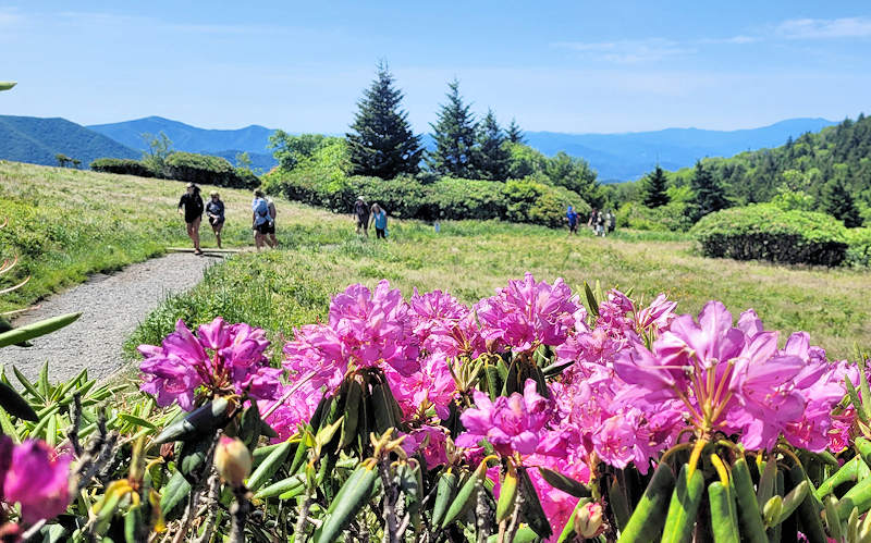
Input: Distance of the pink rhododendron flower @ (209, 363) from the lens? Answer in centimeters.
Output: Approximately 81.3 centimeters.
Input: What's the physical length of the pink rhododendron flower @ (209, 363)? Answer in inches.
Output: Around 5.5 inches, longest side.
